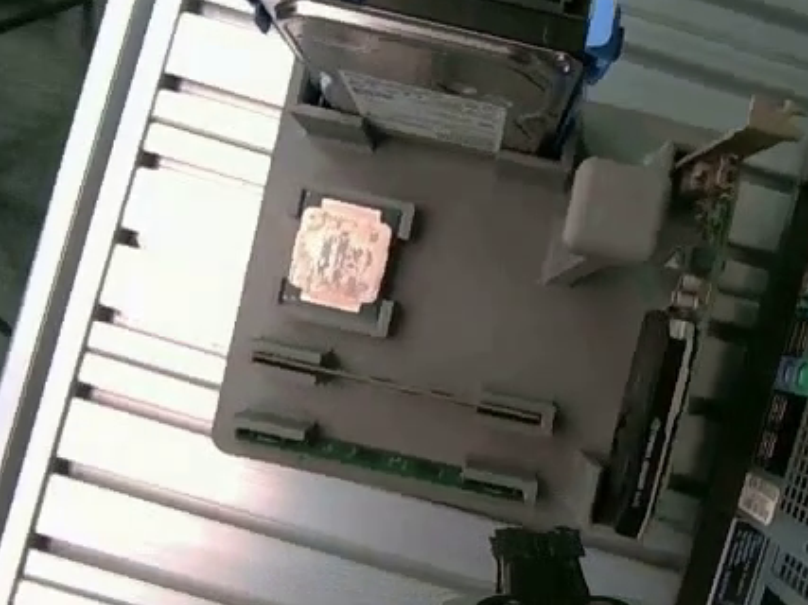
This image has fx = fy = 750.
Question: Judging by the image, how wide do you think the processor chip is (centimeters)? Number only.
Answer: 4.4

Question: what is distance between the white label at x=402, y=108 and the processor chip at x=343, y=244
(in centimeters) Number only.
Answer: 7.7

